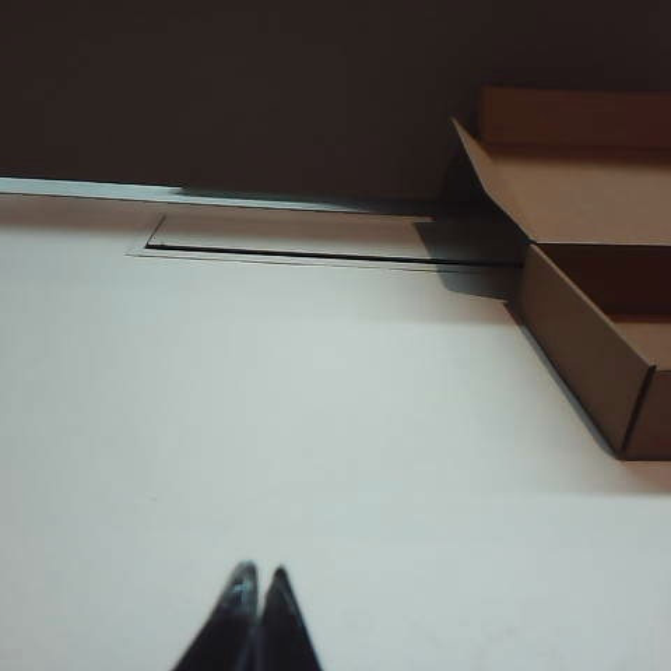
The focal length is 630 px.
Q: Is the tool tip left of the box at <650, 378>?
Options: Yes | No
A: Yes
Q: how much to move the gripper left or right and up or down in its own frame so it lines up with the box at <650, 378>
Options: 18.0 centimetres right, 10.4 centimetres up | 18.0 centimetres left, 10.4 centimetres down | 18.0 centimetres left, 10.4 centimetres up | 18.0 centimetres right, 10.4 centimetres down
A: 18.0 centimetres right, 10.4 centimetres down
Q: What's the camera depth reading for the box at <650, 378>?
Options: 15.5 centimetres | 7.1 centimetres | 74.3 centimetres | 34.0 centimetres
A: 34.0 centimetres
